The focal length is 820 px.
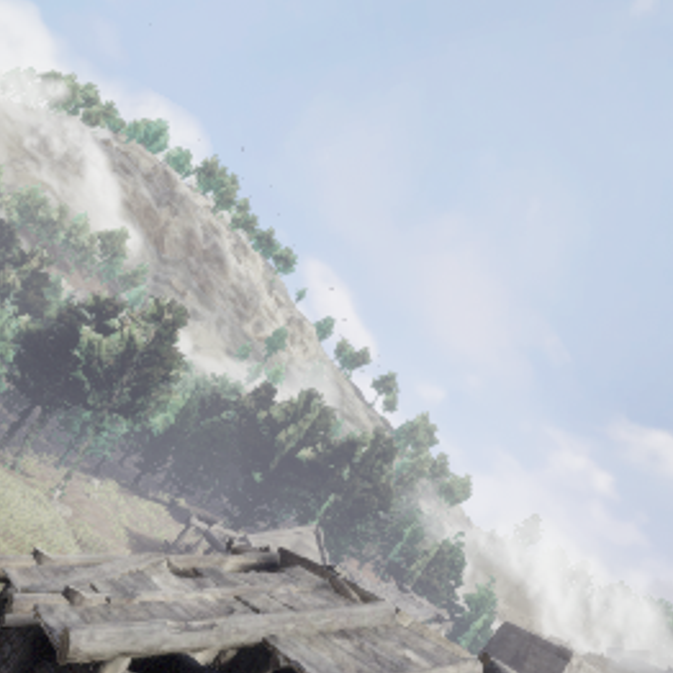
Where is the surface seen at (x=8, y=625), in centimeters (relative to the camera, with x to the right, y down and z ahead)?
(-524, 471, 1267)

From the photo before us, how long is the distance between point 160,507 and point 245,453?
8.47m

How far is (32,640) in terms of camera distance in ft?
43.9

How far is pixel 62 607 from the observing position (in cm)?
1327

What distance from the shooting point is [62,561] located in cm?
1599

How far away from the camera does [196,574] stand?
55.0 feet

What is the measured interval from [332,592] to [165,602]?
3523mm

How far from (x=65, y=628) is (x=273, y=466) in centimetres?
5654

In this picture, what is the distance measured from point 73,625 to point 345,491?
187 feet

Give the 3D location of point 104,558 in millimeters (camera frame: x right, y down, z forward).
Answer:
(-4769, 4694, 16453)

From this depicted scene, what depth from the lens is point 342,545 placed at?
72822 millimetres

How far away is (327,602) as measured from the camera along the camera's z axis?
15378 mm

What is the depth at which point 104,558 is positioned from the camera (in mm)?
16453

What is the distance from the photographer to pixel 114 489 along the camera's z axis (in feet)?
202

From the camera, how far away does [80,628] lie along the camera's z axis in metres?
11.7

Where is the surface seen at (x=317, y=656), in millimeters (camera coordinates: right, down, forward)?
(-305, 5163, 12415)
